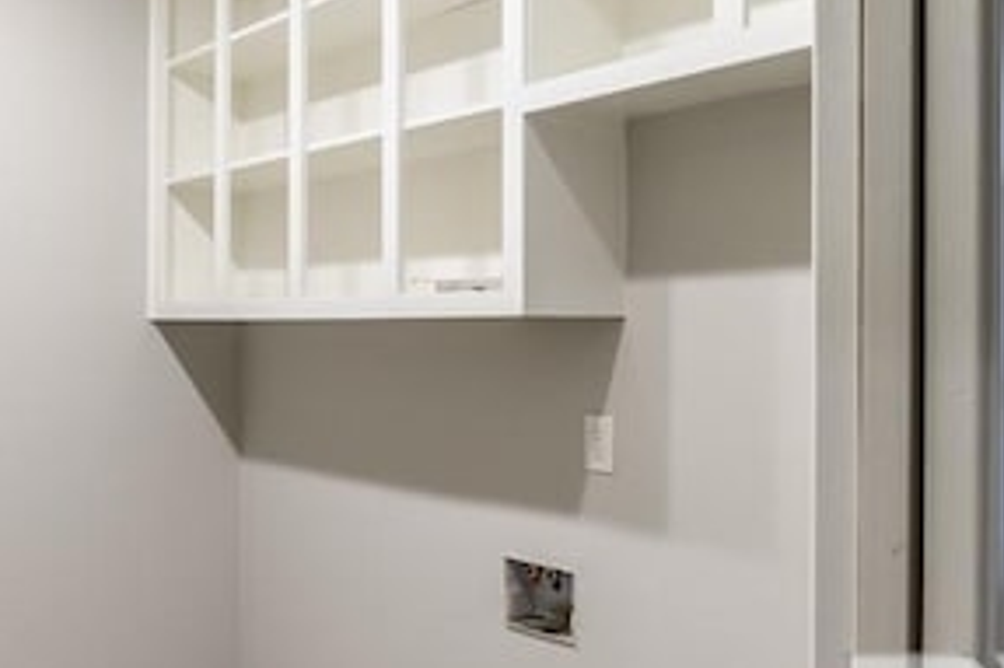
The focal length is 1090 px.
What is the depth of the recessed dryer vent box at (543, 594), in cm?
243.8
